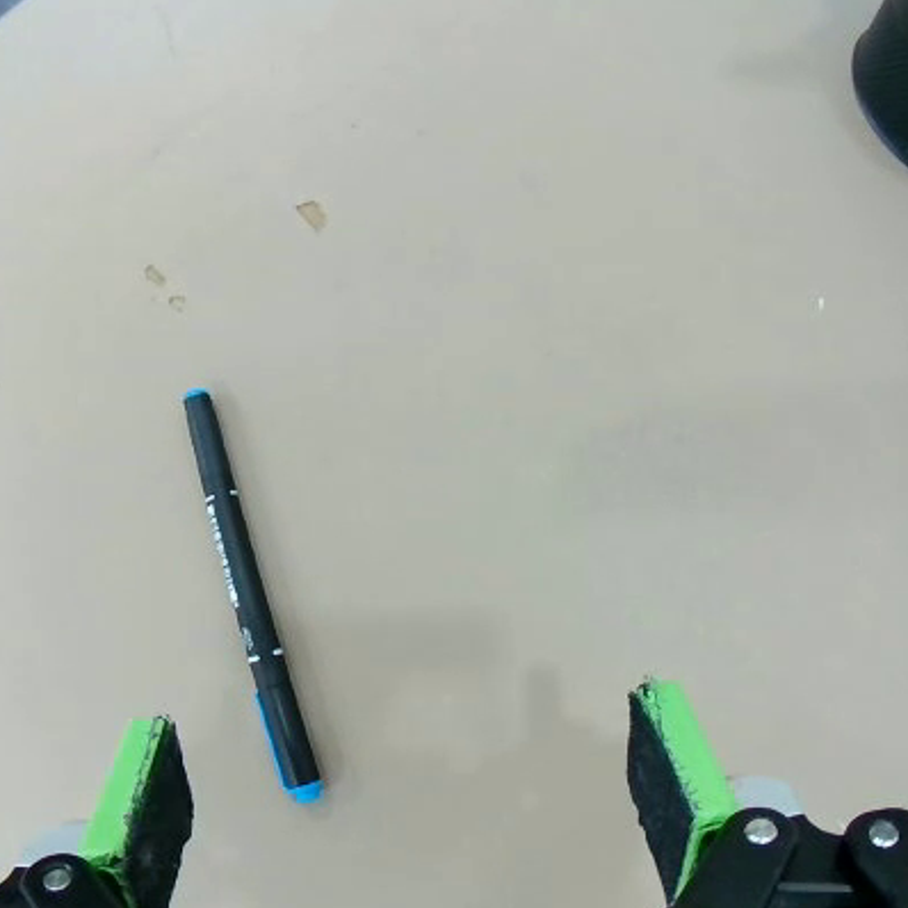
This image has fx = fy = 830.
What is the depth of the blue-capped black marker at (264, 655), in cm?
25.4
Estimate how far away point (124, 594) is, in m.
0.260
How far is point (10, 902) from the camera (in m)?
0.094
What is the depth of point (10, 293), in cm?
28.0
